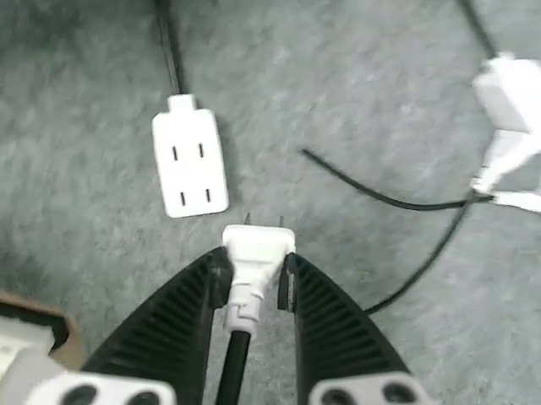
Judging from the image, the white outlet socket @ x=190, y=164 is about 5.6 centimeters long.
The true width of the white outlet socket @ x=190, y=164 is 3.0 centimeters.
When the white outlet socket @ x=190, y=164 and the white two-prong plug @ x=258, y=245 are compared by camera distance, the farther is the white outlet socket.
